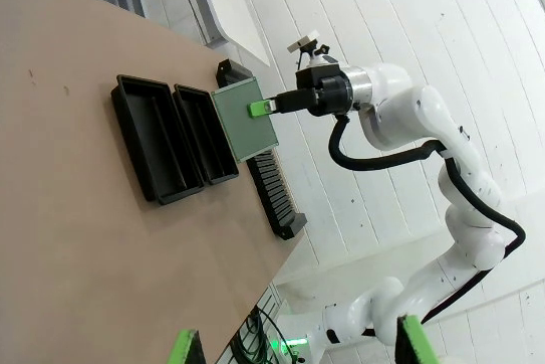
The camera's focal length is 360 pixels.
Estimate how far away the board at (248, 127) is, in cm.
57.1
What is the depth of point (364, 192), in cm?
205.1
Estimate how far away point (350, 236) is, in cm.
211.0
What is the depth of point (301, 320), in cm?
103.6
